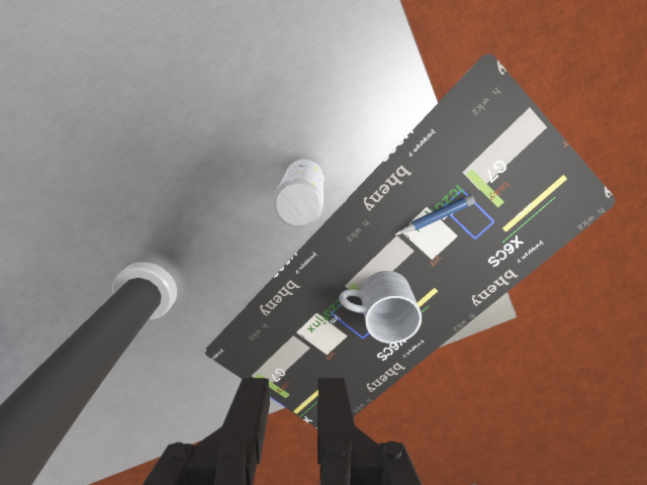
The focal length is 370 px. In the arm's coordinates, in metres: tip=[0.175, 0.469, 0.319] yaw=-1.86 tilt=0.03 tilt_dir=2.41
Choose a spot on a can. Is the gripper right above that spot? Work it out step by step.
Can: pixel (300, 194)
Spot straight below the gripper: (314, 197)
Offset right in the image ≈ -0.013 m
Offset up in the image ≈ 0.003 m
Image right, in the arm's axes = (cos(yaw), sin(yaw)) = (cos(-1.86), sin(-1.86)) = (-0.285, -0.958)
Image up, in the arm's axes = (-sin(yaw), cos(yaw)) = (0.958, -0.285)
Move = offset right × image right + offset up × image up = -0.013 × (-0.285, -0.958) + 0.003 × (0.958, -0.285) = (0.007, 0.012) m
New position = tip + move = (0.175, 0.469) + (0.007, 0.012) = (0.182, 0.481) m
Length of the move = √(0.007² + 0.012²) = 0.014 m
Lined up (within 0.02 m)? 0.014 < 0.02, so yes
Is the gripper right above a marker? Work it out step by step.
Marker: pixel (439, 214)
Spot straight below the gripper: (314, 197)
Offset right in the image ≈ 0.169 m
Offset up in the image ≈ -0.056 m
Image right, in the arm's axes = (cos(yaw), sin(yaw)) = (cos(-1.86), sin(-1.86)) = (-0.285, -0.958)
Image up, in the arm's axes = (-sin(yaw), cos(yaw)) = (0.958, -0.285)
Move = offset right × image right + offset up × image up = 0.169 × (-0.285, -0.958) + (-0.056) × (0.958, -0.285) = (-0.102, -0.146) m
New position = tip + move = (0.175, 0.469) + (-0.102, -0.146) = (0.073, 0.323) m
Length of the move = √((-0.102)² + (-0.146)²) = 0.178 m
Lined up (within 0.02 m)? 0.178 ≥ 0.02, so no
